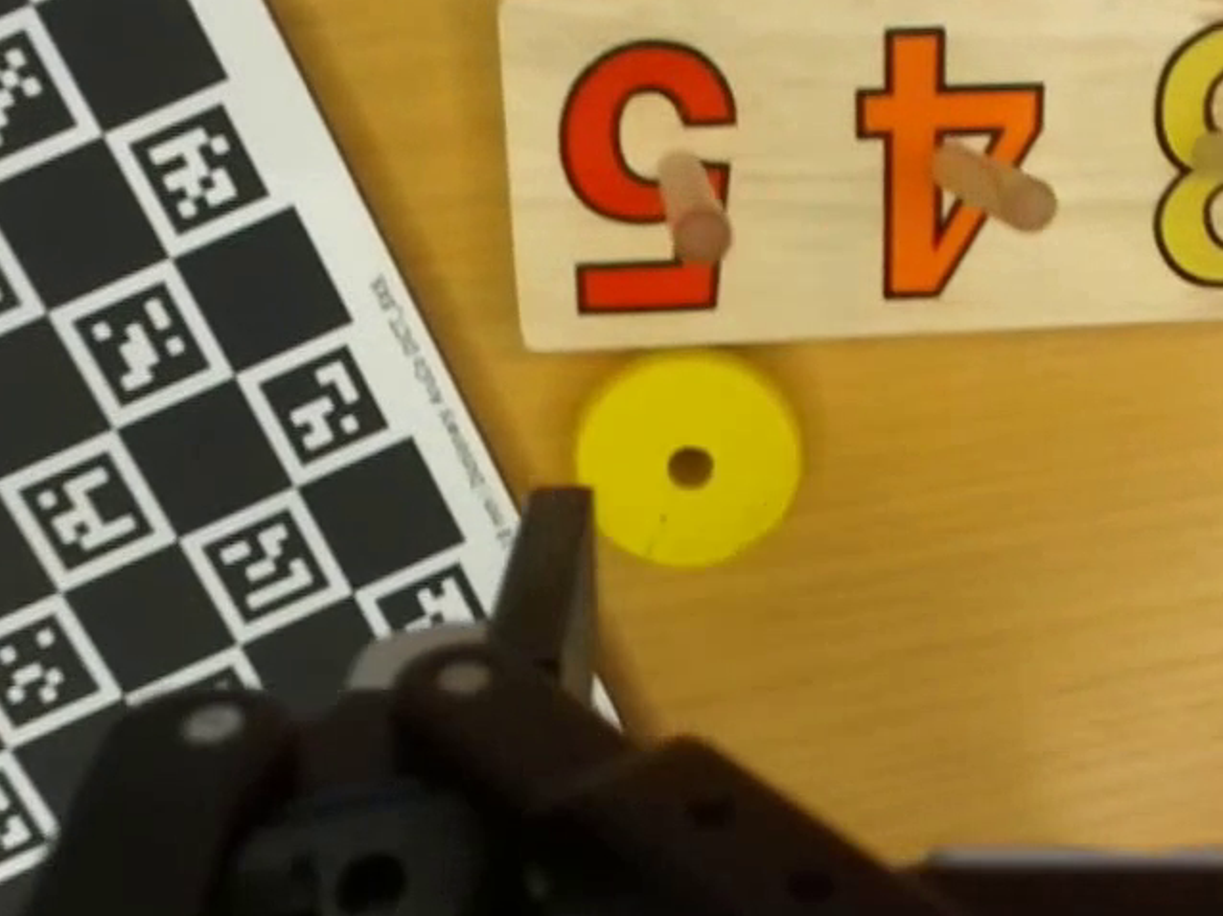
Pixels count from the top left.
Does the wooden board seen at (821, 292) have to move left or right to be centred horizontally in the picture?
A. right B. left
B
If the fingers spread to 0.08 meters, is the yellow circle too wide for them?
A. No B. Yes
A
